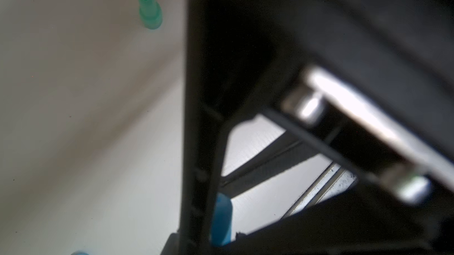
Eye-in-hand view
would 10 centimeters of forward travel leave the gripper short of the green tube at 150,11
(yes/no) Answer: yes
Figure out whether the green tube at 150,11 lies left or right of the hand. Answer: left
